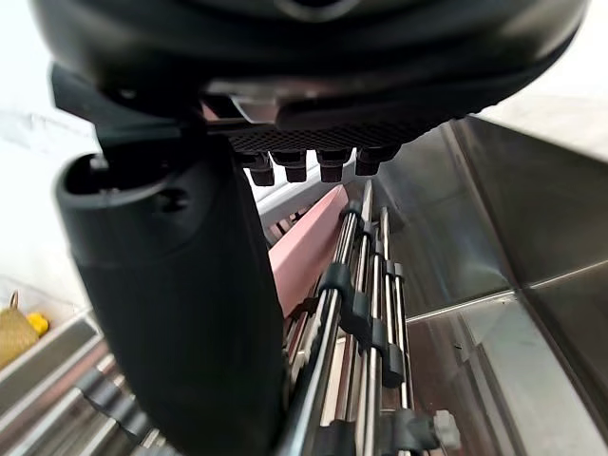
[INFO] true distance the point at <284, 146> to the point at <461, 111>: 0.046 m
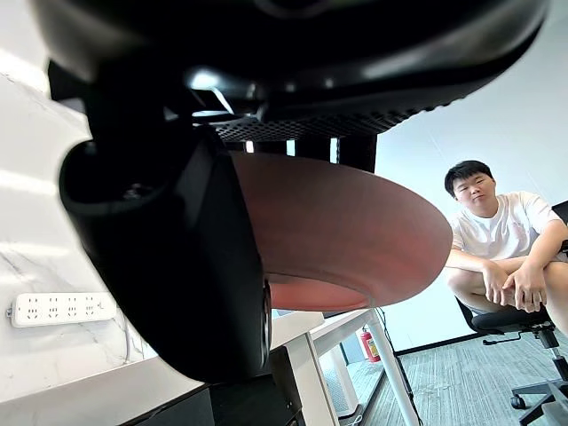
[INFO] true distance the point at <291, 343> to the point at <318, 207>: 0.537 m
